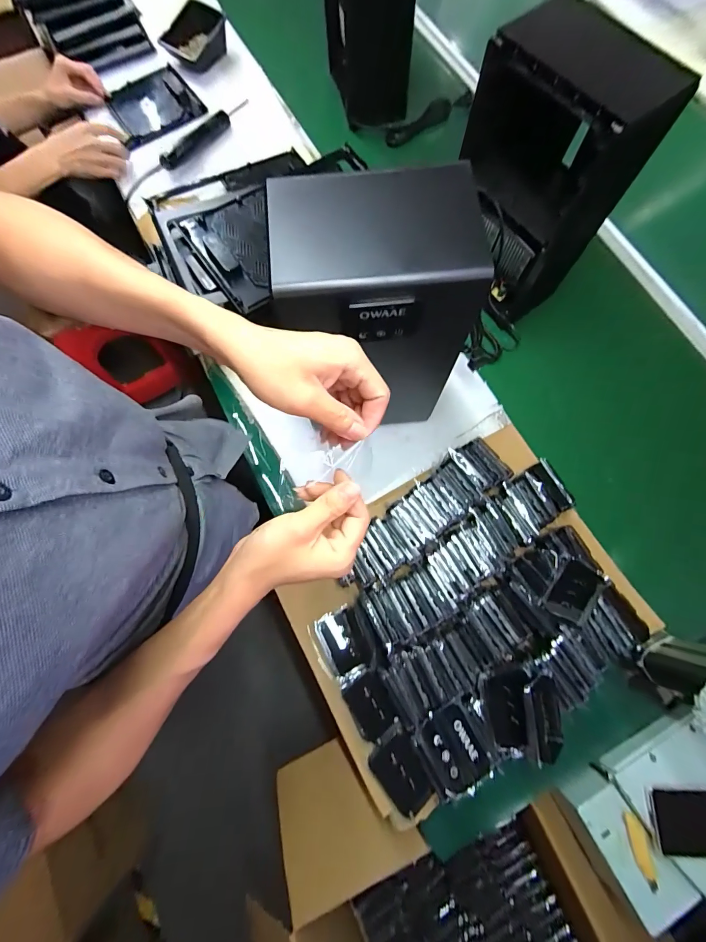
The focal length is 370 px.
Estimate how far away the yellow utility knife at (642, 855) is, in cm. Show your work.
Edges: (631, 811), (652, 890)
Real size across the line of sight: about 10.6 cm
Apparent size = sqrt((652 - 631)^2 + (890 - 811)^2) = 82 px
Distance from the camera = focal length * real size / apparent size = 370 * 10.6 / 82 = 47.8 cm
